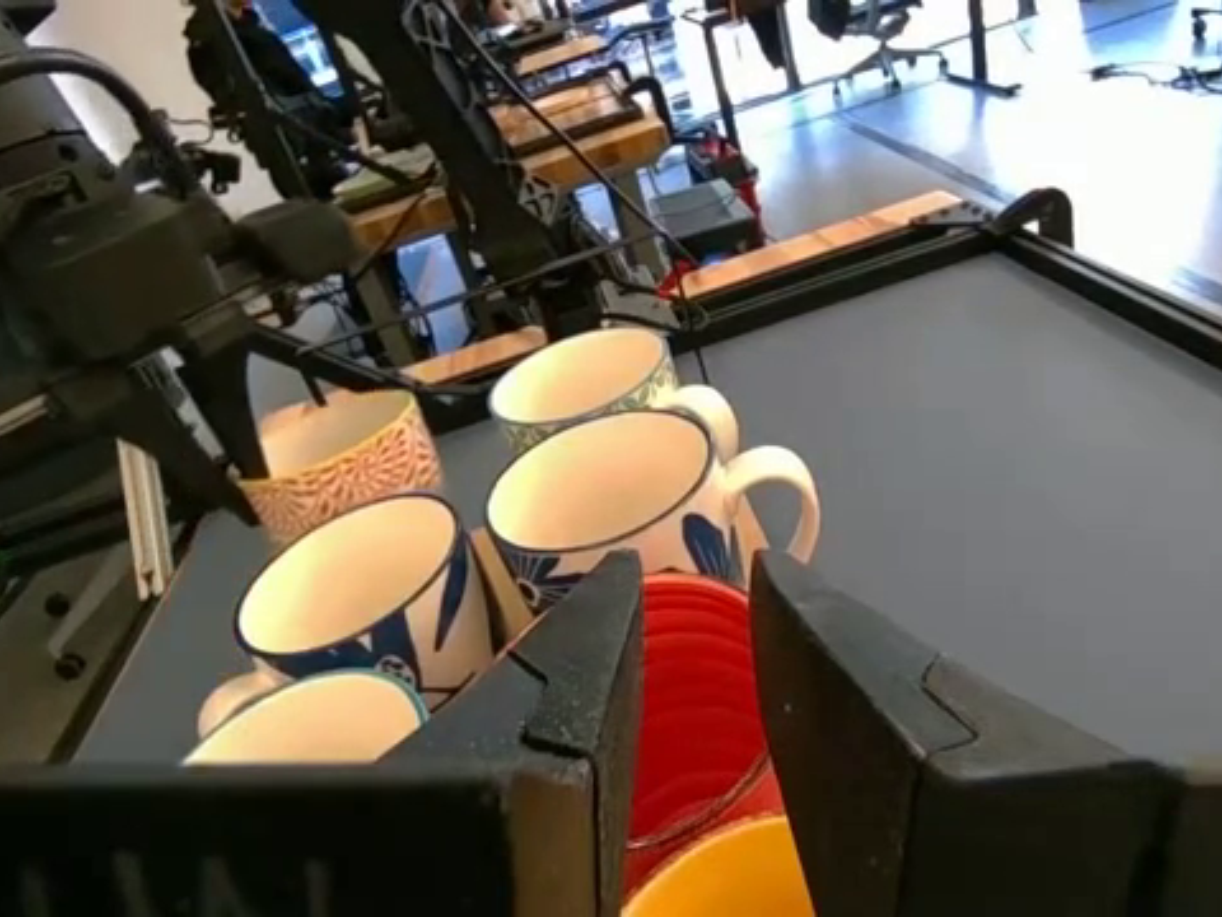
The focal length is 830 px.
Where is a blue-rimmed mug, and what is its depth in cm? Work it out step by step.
Location: (329, 584)
Endpoints: (234, 620), (485, 594)
Span in the image = √((485 - 234)² + (620 - 594)²) = 252 px
Actual span ≈ 8.4 cm
Depth = focal length · actual span / span in the image = 830 · 8.4 / 252 = 27.7 cm
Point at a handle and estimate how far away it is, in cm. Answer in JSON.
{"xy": [767, 467], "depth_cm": 29.5}
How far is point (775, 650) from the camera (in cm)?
9.2
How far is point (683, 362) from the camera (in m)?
0.705
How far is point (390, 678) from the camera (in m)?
0.240
